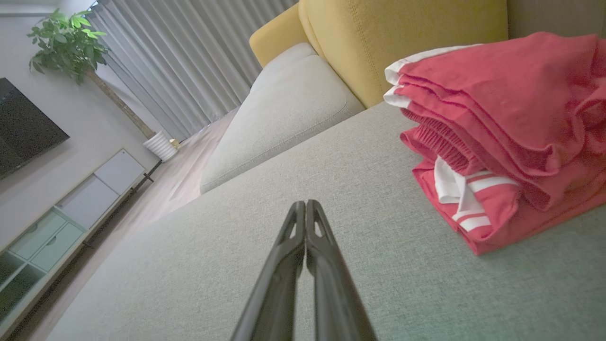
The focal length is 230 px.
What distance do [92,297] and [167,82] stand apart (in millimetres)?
4010

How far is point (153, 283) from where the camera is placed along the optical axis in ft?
1.12

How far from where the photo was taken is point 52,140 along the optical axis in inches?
87.48

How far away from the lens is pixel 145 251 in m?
0.45

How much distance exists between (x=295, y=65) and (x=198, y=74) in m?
2.83

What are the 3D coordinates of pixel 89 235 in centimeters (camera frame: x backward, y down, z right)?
(-196.9, 40.2, -186.2)

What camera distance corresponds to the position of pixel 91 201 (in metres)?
2.08

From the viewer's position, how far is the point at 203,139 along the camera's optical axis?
3.22 m

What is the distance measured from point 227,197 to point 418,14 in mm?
497

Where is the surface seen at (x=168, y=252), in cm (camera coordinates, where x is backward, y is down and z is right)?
(-38.9, 10.6, -22.7)

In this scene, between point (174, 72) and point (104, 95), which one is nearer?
point (104, 95)

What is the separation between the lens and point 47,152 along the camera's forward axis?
2.19m

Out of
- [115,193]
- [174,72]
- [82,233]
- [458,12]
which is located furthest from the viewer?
[174,72]

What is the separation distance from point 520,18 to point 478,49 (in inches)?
16.88

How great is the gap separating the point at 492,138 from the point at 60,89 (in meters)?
3.94

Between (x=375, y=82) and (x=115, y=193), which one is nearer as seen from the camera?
(x=375, y=82)

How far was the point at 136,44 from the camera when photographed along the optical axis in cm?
324.1

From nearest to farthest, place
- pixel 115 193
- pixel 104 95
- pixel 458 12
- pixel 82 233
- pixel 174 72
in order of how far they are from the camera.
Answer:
pixel 458 12
pixel 82 233
pixel 115 193
pixel 104 95
pixel 174 72

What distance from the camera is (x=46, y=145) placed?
2.15 m

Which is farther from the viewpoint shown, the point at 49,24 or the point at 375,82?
the point at 49,24

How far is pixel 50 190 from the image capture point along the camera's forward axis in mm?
2096

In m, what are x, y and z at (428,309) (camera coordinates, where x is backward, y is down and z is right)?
(-0.155, 0.081, 0.085)

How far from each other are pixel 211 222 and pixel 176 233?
100mm
